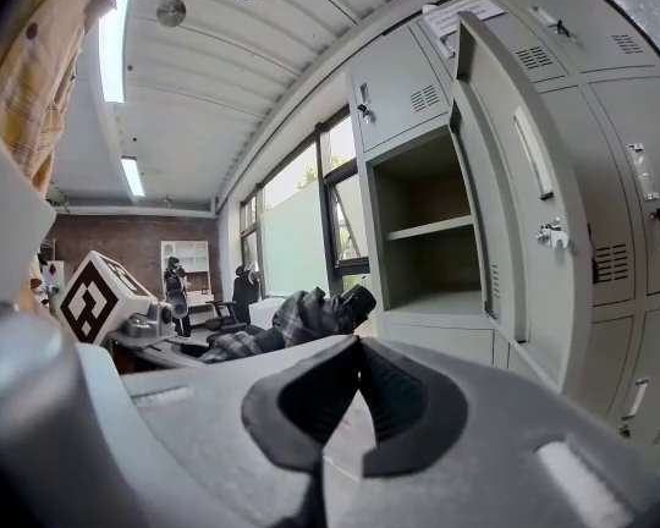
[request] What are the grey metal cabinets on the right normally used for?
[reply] Storing belongings securely
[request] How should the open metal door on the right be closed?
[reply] Swing it gently shut on its hinges
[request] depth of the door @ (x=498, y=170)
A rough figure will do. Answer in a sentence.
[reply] The depth is 16 centimeters.
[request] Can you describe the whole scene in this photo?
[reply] A gripper with black-lined jaws points into a room with a ribbed white ceiling, strip lights and a row of windows. Grey metal lockers stand on the right, one of them open and empty, and a dark plaid folded item lies ahead of the jaws. On the left are yellow plaid fabric and a cube with a black and white pattern, with a brown wall and a white cabinet in the background.
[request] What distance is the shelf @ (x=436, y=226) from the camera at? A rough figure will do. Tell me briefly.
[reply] Roughly 39 centimeters.
